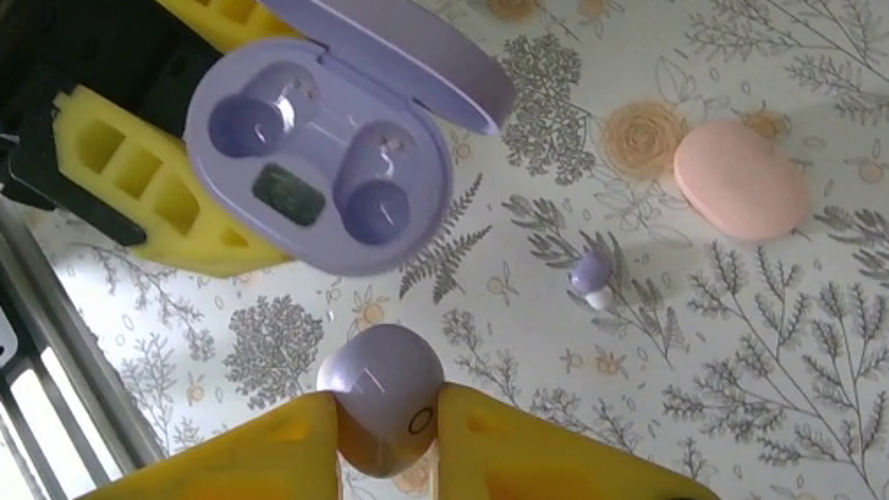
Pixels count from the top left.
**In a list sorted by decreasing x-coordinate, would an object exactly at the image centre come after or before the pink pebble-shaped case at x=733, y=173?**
After

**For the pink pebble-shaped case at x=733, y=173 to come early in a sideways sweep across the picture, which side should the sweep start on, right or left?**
Right

